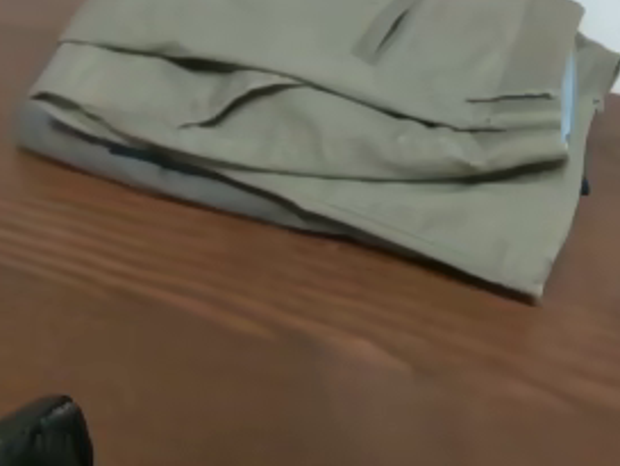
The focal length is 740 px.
Operator: What is the distance between the camera and the point at (x=144, y=139)?
Robot: 383 millimetres
Operator: Tell me the distance from the camera to the point at (x=471, y=260).
Robot: 359 millimetres
Operator: Seen from the camera, which is farther off, the point at (x=160, y=148) or the point at (x=23, y=435)?
Robot: the point at (x=160, y=148)
Operator: Looking at this photo, would you say the point at (x=459, y=214) is nearer to the camera than the point at (x=1, y=408)? Answer yes or no.
Robot: no
Operator: How far does the point at (x=616, y=144) sit from the point at (x=459, y=214)?
Robot: 209 millimetres
Operator: What distance separates the point at (x=616, y=144) from the camera?
Robot: 503 millimetres
